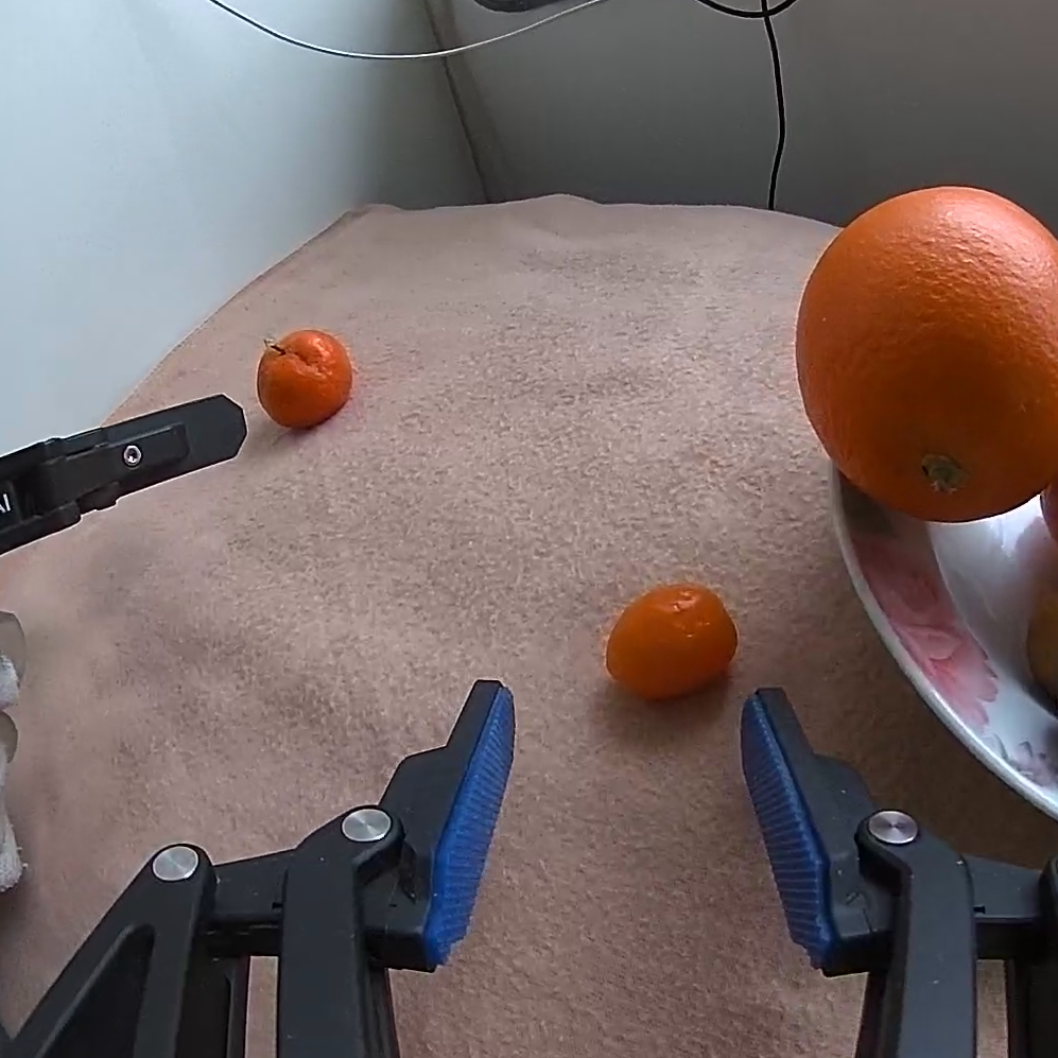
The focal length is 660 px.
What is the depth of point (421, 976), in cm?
11.0
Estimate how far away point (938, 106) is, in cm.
29.9
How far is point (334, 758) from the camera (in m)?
0.149
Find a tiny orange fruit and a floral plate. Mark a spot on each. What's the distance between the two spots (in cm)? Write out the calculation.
Tiny orange fruit: pixel (672, 639), depth ≈ 13.7 cm
Floral plate: pixel (949, 591), depth ≈ 13.1 cm
Difference across the image ≈ 6.2 cm
Depth difference = 13.7 − 13.1 = 0.6 cm
Straight-line distance = √(difference across the image² + depth difference²) = √(6.2² + 0.6²) = 6.2 cm
